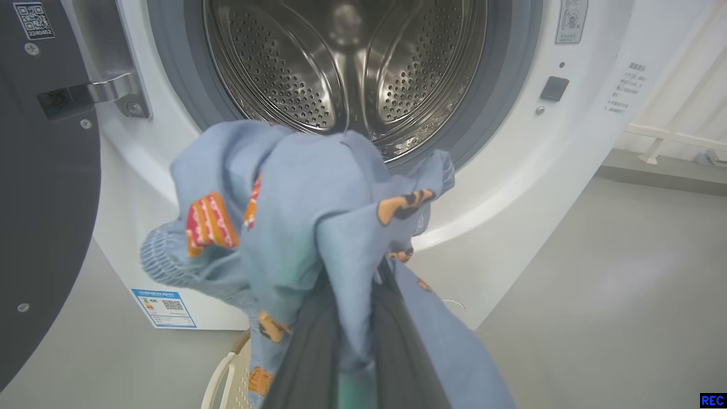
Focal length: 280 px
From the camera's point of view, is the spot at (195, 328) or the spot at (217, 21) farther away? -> spot at (195, 328)
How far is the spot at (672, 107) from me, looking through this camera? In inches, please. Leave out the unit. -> 41.7
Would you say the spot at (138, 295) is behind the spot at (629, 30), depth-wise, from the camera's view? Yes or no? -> yes
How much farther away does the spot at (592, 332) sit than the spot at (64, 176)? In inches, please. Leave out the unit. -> 15.5
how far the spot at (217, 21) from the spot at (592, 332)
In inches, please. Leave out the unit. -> 32.7
